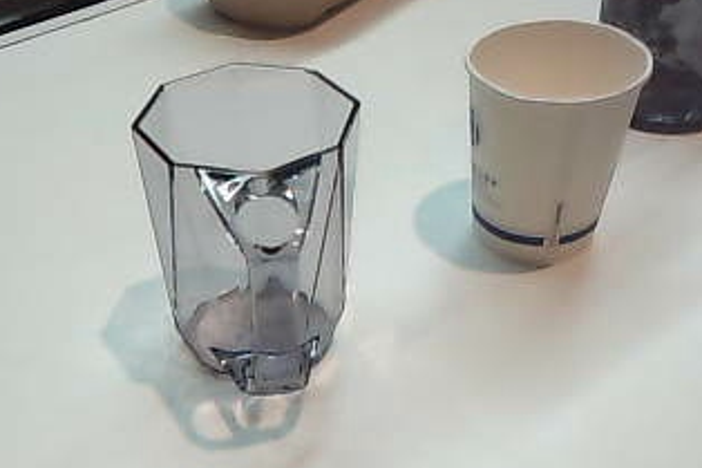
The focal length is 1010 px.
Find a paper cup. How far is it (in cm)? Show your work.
Position in the image: (553, 144)
Opposite edges: (558, 21), (558, 258)
Apparent span = 258 - 21 = 237 px
Real span ≈ 10.2 cm
Distance from the camera = focal length × real span / apparent span = 1010 × 10.2 / 237 = 43.5 cm
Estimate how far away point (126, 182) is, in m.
0.513
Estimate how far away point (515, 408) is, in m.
0.378
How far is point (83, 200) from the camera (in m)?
0.502
